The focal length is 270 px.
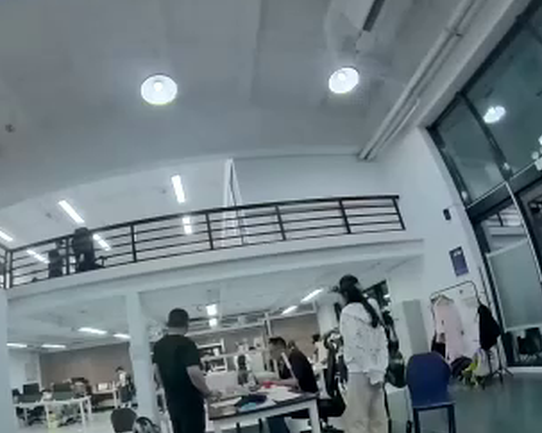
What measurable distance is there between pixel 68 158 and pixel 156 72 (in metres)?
1.975

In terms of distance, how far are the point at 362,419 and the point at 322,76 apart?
4.661 m

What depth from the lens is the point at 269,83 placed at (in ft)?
14.435

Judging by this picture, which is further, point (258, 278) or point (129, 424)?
point (258, 278)

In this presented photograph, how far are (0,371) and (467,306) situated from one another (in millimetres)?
5834

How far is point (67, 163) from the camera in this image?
392.1 cm

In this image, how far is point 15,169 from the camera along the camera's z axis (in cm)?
361.3

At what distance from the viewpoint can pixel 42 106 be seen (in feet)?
10.967

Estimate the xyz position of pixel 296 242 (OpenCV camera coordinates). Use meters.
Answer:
(0.386, 0.385, 4.205)

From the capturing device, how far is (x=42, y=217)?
13.529 ft

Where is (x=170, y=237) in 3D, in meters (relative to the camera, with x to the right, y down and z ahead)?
(-1.533, 0.267, 4.037)

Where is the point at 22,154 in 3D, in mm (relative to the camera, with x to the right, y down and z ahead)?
(-3995, -1371, 3592)

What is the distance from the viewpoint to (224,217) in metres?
4.376

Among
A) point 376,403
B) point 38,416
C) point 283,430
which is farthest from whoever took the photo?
point 38,416

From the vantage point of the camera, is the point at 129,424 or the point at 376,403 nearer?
the point at 376,403

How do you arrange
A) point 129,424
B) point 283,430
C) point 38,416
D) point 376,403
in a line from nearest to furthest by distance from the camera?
point 376,403, point 283,430, point 129,424, point 38,416

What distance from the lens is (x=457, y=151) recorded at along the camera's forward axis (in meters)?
4.137

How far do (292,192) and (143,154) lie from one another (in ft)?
8.343

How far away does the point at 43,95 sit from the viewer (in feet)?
10.687

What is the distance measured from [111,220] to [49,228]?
130.4cm

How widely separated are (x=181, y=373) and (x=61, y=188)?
410.9cm

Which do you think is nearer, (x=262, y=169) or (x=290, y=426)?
(x=290, y=426)

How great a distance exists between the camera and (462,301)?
3.656 m
